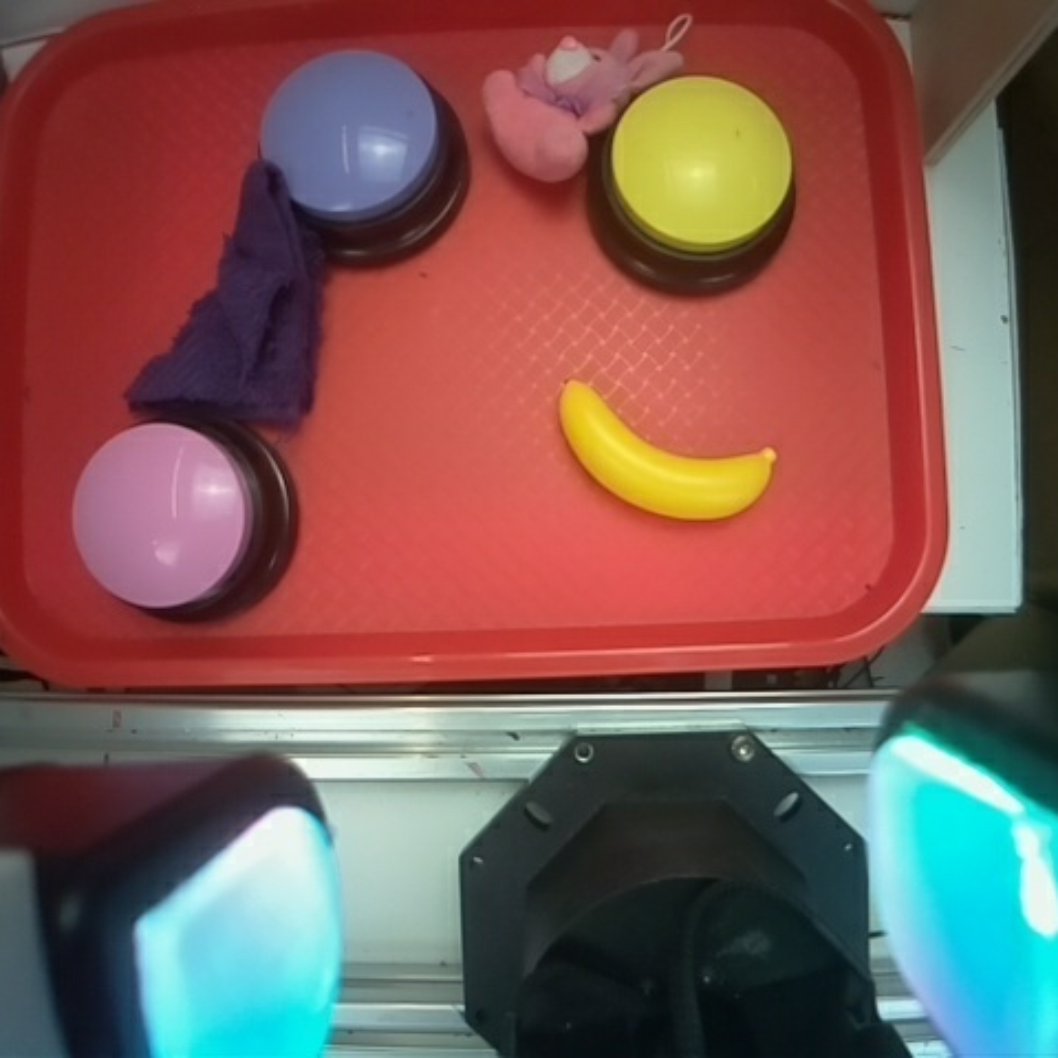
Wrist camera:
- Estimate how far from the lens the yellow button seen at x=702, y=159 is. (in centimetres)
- 27.0 cm
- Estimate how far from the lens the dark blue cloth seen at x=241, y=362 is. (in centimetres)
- 27.7 cm
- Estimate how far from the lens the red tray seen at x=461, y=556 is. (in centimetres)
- 29.8 cm
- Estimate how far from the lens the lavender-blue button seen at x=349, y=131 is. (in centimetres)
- 26.8 cm
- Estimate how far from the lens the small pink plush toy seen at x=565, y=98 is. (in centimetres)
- 27.7 cm
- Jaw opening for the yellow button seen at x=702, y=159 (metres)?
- 0.070 m
